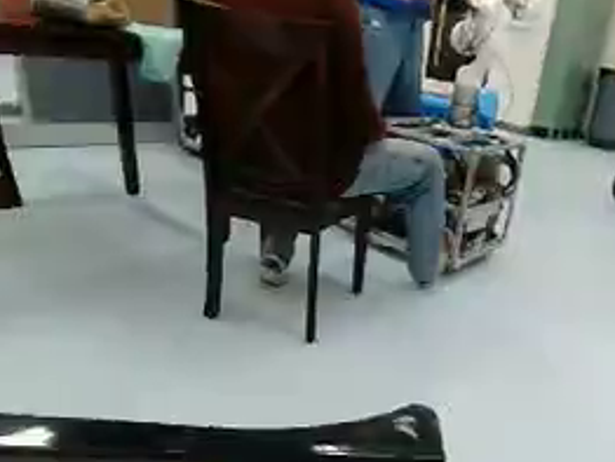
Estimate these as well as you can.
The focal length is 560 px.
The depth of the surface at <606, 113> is 6.34 m.
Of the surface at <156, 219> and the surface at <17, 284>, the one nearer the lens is the surface at <17, 284>.
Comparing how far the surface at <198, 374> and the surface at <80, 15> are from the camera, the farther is the surface at <80, 15>.
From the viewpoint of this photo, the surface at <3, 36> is 2.05 m away.
